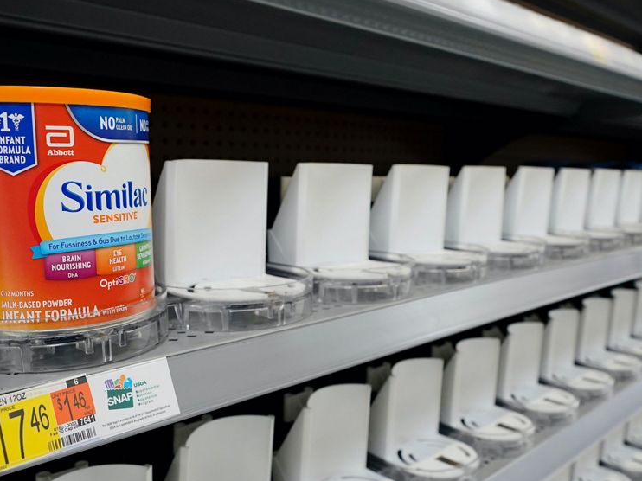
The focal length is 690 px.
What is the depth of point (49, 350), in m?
0.34
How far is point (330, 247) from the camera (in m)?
0.58
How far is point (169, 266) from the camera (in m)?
0.48
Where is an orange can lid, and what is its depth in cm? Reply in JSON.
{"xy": [42, 95], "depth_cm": 32.3}
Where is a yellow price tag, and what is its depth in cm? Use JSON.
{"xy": [33, 423], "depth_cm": 32.6}
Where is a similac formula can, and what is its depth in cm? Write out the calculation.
Location: (48, 206)
Edges: (28, 86), (71, 328)
Apparent span = sqrt((71 - 28)**2 + (328 - 86)**2) = 246 px
Real span ~ 11.9 cm
Distance = focal length * real span / apparent span = 690 * 11.9 / 246 = 33.4 cm
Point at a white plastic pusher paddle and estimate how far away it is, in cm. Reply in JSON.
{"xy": [336, 462], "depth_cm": 62.8}
